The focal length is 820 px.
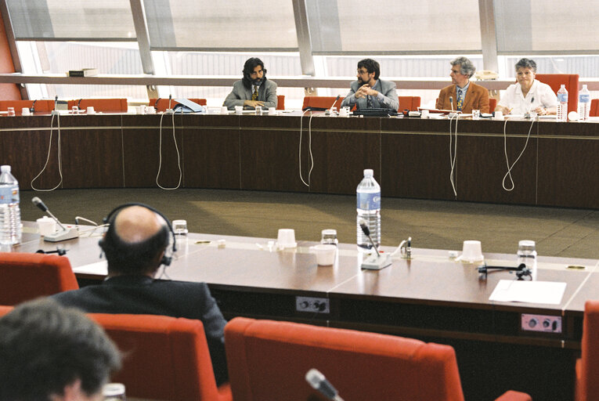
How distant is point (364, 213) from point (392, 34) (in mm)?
7003

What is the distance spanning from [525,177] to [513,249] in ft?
4.98

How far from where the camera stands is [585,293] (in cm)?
285

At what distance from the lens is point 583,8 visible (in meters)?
9.73

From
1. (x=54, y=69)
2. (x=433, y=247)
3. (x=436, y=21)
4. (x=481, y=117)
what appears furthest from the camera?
(x=54, y=69)

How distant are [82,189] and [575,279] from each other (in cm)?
642

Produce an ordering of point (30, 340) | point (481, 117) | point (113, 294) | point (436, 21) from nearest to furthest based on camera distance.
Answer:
point (30, 340), point (113, 294), point (481, 117), point (436, 21)

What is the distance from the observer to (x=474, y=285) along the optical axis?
9.80 ft

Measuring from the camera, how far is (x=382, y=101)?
7742mm

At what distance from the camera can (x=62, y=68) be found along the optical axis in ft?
42.1

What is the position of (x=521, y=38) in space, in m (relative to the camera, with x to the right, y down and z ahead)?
(2.74, -1.99, 10.12)

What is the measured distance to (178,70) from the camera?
12.1 meters

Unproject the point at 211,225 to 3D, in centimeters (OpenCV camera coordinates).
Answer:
(-73, 20, 673)

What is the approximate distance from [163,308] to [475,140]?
5.37 metres

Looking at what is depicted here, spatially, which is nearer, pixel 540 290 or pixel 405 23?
pixel 540 290

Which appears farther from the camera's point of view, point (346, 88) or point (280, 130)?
point (346, 88)

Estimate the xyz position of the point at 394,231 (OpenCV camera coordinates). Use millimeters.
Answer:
(743, 242, 6434)

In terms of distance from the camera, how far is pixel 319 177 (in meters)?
7.95

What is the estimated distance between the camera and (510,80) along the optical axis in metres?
10.0

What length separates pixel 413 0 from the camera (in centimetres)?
1049

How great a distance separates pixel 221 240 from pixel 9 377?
9.43 ft

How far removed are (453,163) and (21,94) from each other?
7943 mm

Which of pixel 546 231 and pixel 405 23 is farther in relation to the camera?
pixel 405 23
